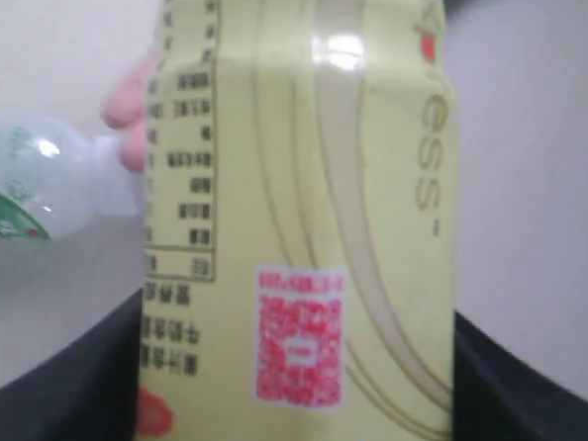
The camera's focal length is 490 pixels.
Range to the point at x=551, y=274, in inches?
~12in

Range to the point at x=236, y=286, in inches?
~3in

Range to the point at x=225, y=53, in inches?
~3in

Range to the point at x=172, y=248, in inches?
~3in

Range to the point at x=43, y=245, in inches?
~11in

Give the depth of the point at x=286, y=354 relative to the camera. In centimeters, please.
~6cm

